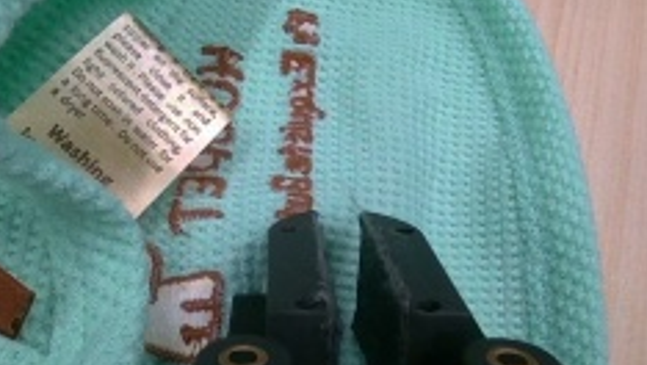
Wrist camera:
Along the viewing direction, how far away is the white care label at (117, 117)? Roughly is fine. ~92 mm
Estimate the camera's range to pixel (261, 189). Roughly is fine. ~99 mm
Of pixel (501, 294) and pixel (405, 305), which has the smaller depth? pixel (405, 305)
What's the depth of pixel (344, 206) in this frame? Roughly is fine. ~103 mm
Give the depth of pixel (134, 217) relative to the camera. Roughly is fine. ~88 mm
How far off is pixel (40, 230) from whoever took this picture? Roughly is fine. ~86 mm
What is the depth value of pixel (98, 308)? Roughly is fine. ~83 mm
